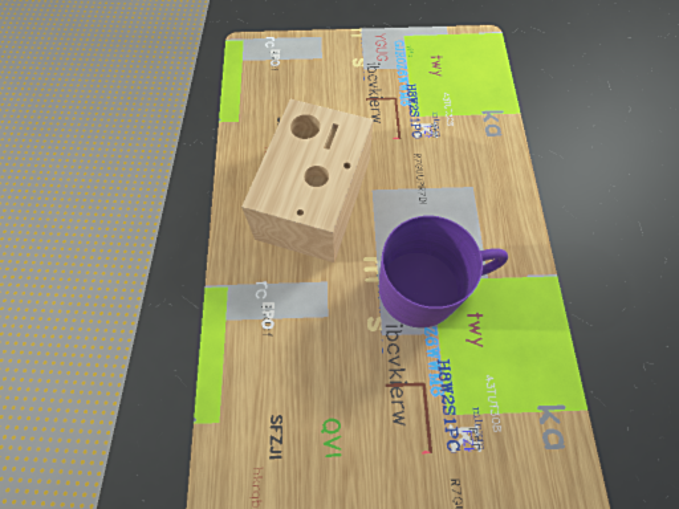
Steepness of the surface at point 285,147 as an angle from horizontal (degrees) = 0
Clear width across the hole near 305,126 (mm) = 31
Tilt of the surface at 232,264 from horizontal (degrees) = 0
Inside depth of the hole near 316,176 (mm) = 19
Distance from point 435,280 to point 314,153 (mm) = 178
